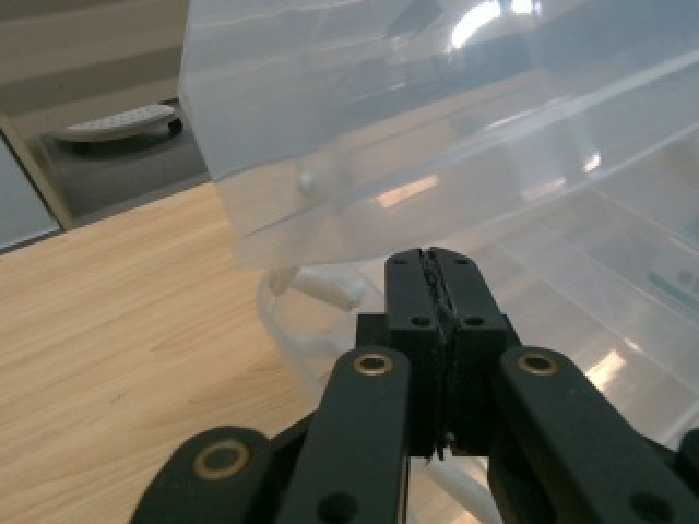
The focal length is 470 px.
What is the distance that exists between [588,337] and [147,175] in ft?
5.172

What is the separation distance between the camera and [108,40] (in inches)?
46.02

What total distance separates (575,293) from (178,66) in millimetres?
1256

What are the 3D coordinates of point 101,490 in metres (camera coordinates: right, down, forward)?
(-0.134, 0.124, 0.263)

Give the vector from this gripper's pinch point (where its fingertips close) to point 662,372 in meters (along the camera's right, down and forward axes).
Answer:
(0.179, 0.063, 0.172)

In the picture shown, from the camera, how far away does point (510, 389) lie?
0.067 meters

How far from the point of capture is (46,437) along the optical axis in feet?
0.946

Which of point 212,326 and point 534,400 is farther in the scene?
point 212,326

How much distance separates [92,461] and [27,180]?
118.8 centimetres

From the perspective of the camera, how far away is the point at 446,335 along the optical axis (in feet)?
0.277

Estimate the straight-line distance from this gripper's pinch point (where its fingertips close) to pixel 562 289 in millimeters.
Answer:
269

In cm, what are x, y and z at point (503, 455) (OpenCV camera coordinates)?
(2.5, 3.1, 7.4)

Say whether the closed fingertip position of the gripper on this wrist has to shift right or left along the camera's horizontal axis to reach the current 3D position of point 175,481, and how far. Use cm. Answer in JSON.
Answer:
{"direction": "left", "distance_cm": 3.6}

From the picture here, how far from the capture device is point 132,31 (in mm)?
1185

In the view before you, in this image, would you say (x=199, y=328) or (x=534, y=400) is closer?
(x=534, y=400)

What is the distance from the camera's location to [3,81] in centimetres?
110.8

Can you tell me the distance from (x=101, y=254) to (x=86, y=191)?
1.329m

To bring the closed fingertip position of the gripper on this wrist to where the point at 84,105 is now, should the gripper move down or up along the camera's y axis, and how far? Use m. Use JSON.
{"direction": "up", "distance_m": 0.398}

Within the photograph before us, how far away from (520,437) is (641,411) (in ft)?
0.847

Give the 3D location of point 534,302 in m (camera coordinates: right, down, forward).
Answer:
(0.133, 0.029, 0.333)

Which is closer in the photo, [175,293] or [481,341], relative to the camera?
[481,341]

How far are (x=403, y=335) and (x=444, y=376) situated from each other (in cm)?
1.1

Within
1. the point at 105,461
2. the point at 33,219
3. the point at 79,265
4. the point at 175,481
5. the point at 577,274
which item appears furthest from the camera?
the point at 33,219

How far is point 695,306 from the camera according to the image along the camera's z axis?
1.053ft

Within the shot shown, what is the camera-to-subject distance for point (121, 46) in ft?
3.904

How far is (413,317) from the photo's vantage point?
0.083 metres

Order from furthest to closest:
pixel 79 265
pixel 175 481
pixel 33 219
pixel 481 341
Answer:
pixel 33 219
pixel 79 265
pixel 481 341
pixel 175 481
